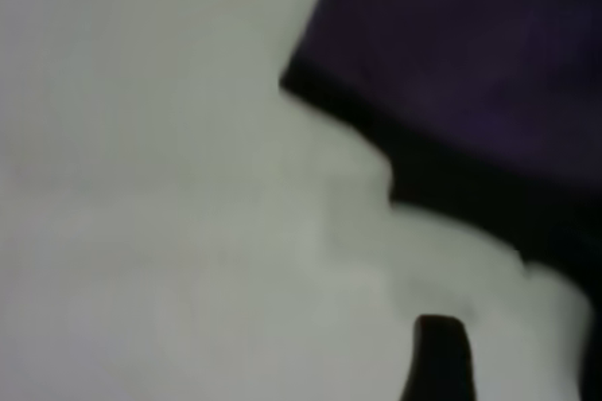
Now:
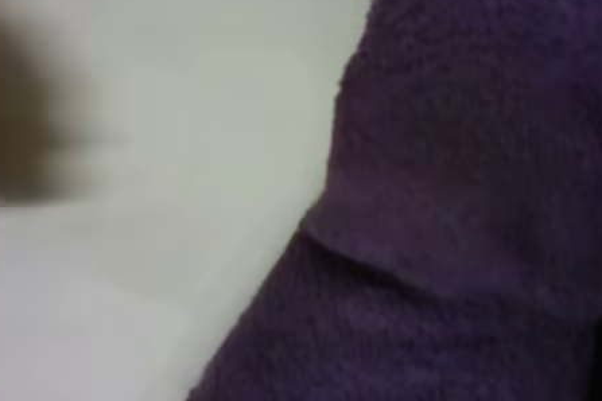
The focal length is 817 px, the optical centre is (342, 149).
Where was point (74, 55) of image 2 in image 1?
out of view
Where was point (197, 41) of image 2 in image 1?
out of view
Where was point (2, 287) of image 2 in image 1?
out of view
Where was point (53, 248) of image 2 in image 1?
out of view
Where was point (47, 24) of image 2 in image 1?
out of view
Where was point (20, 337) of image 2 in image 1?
out of view
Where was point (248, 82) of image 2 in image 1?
out of view
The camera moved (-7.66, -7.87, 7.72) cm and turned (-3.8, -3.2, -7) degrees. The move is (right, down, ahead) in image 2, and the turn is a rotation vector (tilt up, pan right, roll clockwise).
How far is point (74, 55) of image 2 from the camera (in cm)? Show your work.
In image 1: out of view, so can't triangulate
Depth ~ 12.8 cm
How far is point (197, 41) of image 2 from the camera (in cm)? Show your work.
In image 1: out of view, so can't triangulate
Depth ~ 12.4 cm
